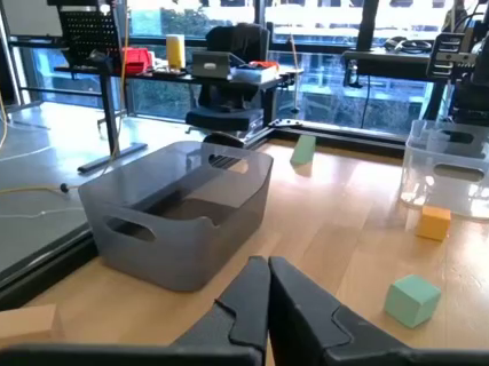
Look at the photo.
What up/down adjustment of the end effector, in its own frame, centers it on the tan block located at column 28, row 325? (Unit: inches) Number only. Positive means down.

4.6

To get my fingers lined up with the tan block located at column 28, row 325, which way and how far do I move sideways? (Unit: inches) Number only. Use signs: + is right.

-6.3

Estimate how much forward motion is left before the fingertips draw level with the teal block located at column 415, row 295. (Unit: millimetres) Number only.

168

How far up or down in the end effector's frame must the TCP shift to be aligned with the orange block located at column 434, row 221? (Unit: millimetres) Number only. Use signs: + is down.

107

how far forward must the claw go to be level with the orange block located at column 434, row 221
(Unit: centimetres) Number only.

31.0

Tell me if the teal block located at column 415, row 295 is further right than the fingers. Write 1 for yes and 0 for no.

1

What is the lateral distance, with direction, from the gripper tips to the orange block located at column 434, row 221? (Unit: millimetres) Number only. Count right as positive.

227

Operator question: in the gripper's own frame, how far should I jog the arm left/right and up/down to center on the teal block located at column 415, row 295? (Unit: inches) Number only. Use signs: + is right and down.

(5.5, 4.6)

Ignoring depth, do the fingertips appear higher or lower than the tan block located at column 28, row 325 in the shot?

higher

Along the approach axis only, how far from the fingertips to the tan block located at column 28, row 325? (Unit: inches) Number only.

5.0

